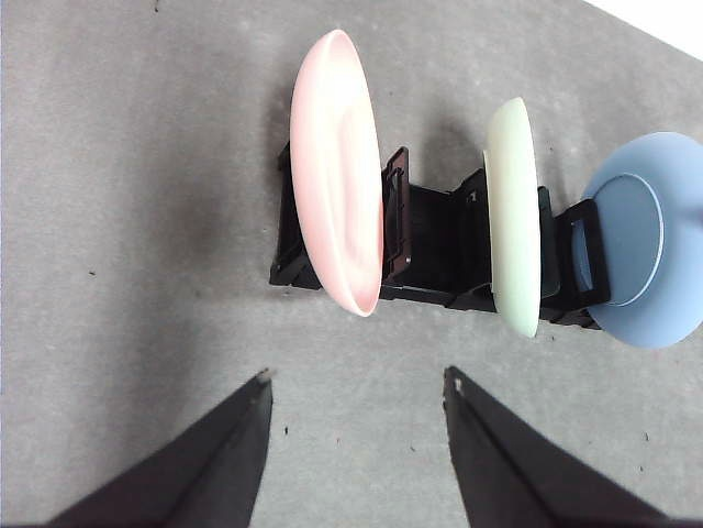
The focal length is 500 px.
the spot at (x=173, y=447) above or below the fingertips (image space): below
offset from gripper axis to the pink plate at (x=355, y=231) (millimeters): left: 5 / down: 40
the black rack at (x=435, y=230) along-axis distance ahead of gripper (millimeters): 355
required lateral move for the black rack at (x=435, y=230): right
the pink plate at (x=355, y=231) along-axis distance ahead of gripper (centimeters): 26
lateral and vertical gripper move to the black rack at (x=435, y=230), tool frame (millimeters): right: 71 / down: 66
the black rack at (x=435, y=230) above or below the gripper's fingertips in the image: above
